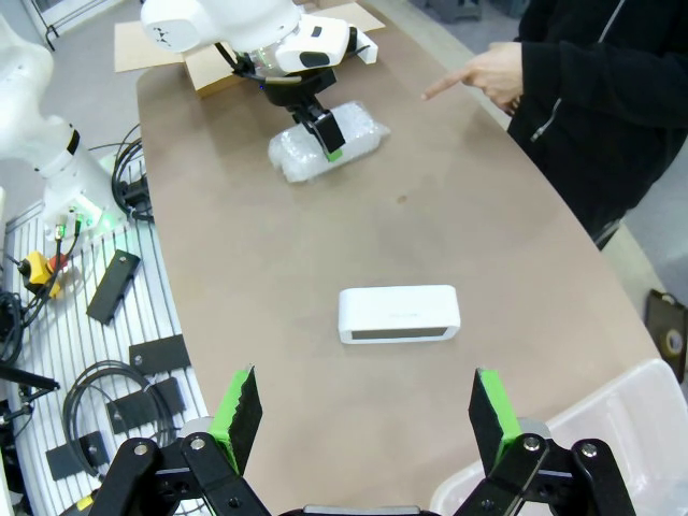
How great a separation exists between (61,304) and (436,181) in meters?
0.773

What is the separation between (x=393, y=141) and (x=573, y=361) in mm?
432

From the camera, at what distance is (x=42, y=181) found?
69.98 inches

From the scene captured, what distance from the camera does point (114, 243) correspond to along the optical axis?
0.724 meters

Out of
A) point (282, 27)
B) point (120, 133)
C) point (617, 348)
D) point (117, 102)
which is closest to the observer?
point (282, 27)

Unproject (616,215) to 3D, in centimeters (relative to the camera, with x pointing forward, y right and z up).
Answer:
(67.2, 57.0, 10.7)

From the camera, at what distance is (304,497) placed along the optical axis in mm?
397

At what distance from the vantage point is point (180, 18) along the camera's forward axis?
317mm

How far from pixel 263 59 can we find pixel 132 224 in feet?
1.707

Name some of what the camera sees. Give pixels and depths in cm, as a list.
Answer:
- rack (87, 356): 62.2 cm

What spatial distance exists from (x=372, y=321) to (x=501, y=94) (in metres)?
0.364

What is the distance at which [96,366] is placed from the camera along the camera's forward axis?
59.8 cm

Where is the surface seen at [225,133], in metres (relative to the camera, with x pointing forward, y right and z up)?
(0.640, -0.210, 0.234)

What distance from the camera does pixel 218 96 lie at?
2.254 ft

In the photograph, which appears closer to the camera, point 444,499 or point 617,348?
point 444,499

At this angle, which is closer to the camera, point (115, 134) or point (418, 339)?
point (418, 339)

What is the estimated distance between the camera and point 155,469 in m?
0.086

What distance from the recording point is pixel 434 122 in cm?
62.9
